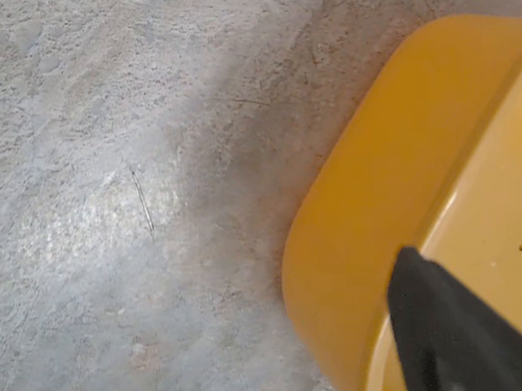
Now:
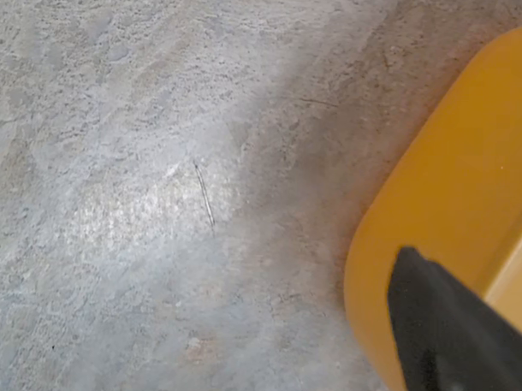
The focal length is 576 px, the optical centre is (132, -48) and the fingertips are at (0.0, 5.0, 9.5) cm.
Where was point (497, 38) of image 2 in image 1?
[416, 31]
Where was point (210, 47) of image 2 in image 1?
[142, 53]
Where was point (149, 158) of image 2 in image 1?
[85, 168]
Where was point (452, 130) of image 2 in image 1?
[377, 121]
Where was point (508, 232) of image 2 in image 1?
[426, 216]
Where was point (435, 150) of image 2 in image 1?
[362, 141]
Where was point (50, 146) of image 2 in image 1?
out of view
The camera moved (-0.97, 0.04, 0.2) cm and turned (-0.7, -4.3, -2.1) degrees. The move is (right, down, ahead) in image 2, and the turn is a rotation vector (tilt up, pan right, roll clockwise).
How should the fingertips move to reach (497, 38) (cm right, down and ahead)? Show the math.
Same point in image 1: (416, 31)
Lens distortion: small
Corrected for the turn = (416, 31) rotated by (0.7, 4.3, 2.1) degrees = (468, 39)
Shift in x = 468 - 497 = -29 px
Pixels from centre = 468 - 132 = 336 px
Depth = (focal length * move right - pixels from centre * move ahead) / shift = (576 * (-0.97) - 336 * 0.2) / (-29) = (-558.72 - 67.2) / (-29) = -625.92 / (-29) = 21.6 cm
Right of the camera: about 13.8 cm
Down from the camera: about 3.0 cm
From the fingertips = (right, down, depth) - fingertips = (13.8, 3.0, 21.6) - (0.0, 5.0, 9.5) = (13.8, -2.0, 12.1) cm
Between the fingers? no
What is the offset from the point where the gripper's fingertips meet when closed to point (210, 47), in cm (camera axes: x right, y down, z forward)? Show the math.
Same point in image 1: (142, 53)
Lens distortion: small
Corrected for the turn = (142, 53) rotated by (0.7, 4.3, 2.1) degrees = (182, 47)
Shift in x = 182 - 210 = -28 px
Pixels from centre = 182 - 132 = 50 px
Depth = (focal length * move right - pixels from centre * move ahead) / shift = (576 * (-0.97) - 50 * 0.2) / (-28) = (-558.72 - 10) / (-28) = -568.72 / (-28) = 20.3 cm
Right of the camera: about 2.8 cm
Down from the camera: about 3.1 cm
From the fingertips = (right, down, depth) - fingertips = (2.8, 3.1, 20.3) - (0.0, 5.0, 9.5) = (2.8, -1.9, 10.8) cm
Between the fingers? no
